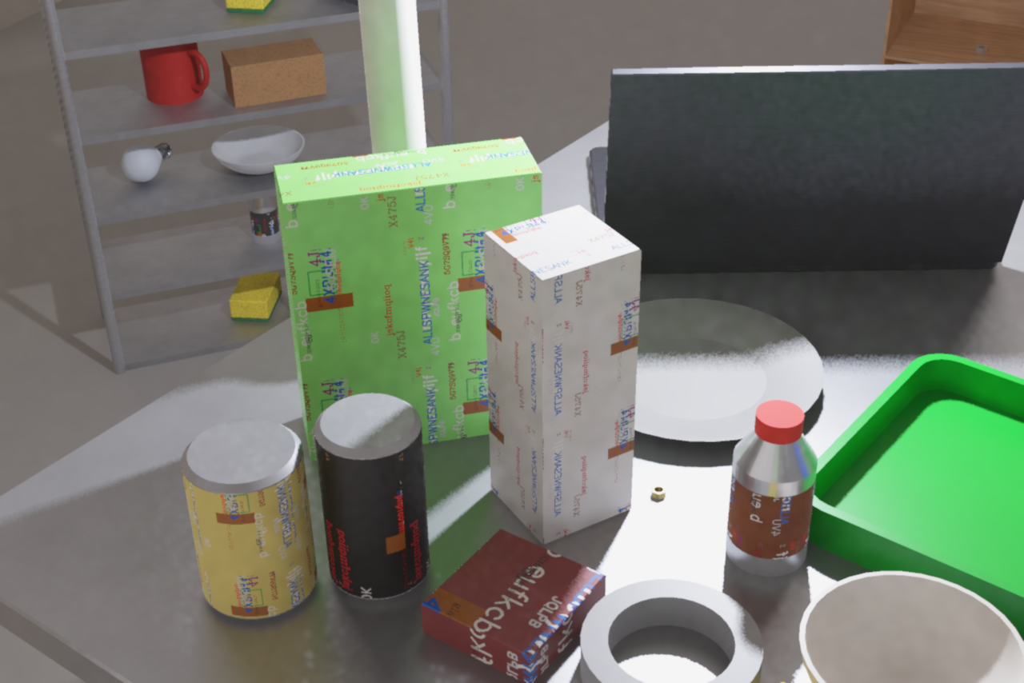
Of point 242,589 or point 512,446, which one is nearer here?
point 242,589

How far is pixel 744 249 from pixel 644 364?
17.1 centimetres

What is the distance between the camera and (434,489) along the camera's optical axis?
3.380 feet

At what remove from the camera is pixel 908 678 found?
868mm

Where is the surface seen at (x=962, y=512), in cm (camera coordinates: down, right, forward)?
(11.7, 30.9, 99.6)

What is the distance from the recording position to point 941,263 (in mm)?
1271

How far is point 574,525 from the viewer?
98.5cm

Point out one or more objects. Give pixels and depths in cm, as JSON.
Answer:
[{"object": "plate", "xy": [717, 368], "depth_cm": 114.6}, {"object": "can", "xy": [250, 517], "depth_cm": 87.3}]

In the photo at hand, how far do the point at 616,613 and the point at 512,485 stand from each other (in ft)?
0.459

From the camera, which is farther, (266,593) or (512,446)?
(512,446)

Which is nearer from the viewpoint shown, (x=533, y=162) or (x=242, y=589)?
(x=242, y=589)

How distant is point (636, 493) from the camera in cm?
102.4

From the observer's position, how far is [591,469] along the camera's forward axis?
0.967 m

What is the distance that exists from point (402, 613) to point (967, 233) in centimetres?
61.7

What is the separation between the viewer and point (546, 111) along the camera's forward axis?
10.433 feet

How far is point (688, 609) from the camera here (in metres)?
0.903

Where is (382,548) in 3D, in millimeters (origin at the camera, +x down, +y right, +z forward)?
(129, -81, 908)

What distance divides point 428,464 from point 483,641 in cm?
20.4
